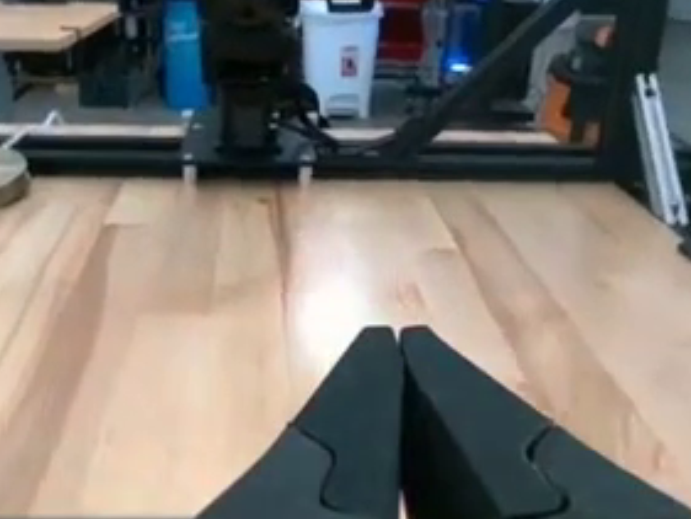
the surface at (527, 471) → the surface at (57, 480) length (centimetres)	33.2
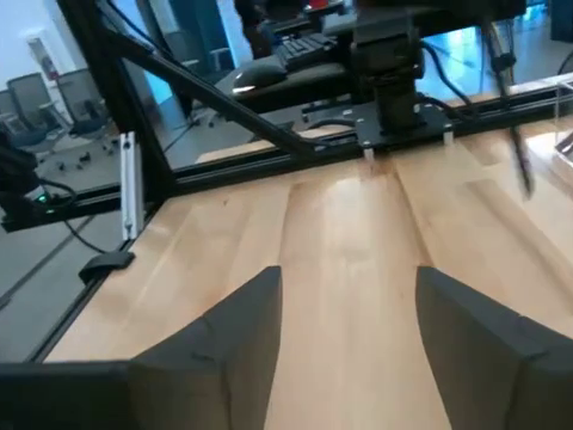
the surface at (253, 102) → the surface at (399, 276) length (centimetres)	64.2
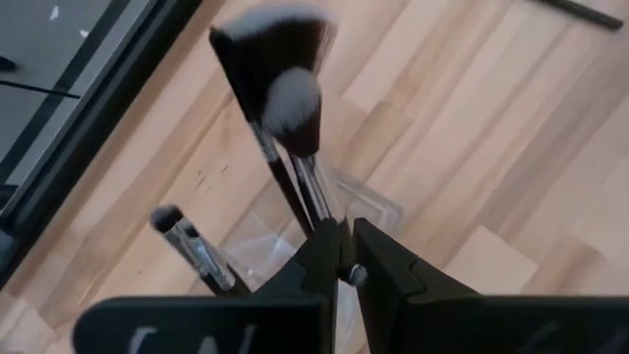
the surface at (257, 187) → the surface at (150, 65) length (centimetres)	12.5
